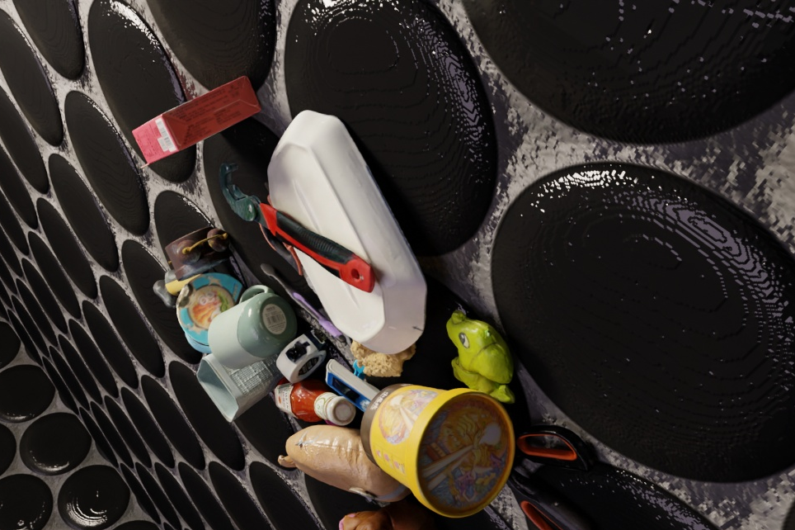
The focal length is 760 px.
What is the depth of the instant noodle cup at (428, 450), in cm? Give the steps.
Opposite edges: (362, 447), (515, 447)
Actual size across the line of sight ≈ 15.0 cm
Size in pixels = 515 - 362 = 153 px
Depth = focal length × actual size / size in pixels = 760 × 15.0 / 153 = 74.5 cm
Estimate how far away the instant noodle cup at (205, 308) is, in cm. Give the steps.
Opposite edges: (229, 274), (190, 345)
Actual size across the line of sight ≈ 12.2 cm
Size in pixels = √((229 - 190)² + (345 - 274)²) = 81 px
Depth = focal length × actual size / size in pixels = 760 × 12.2 / 81 = 114.5 cm
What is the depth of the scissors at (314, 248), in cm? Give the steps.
Opposite edges: (261, 202), (349, 343)
Actual size across the line of sight ≈ 20.5 cm
Size in pixels = √((349 - 261)² + (343 - 202)²) = 166 px
Depth = focal length × actual size / size in pixels = 760 × 20.5 / 166 = 93.9 cm
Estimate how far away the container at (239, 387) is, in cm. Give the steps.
Opposite edges: (213, 402), (272, 358)
Actual size across the line of sight ≈ 11.0 cm
Size in pixels = √((272 - 213)² + (402 - 358)²) = 74 px
Depth = focal length × actual size / size in pixels = 760 × 11.0 / 74 = 113.0 cm
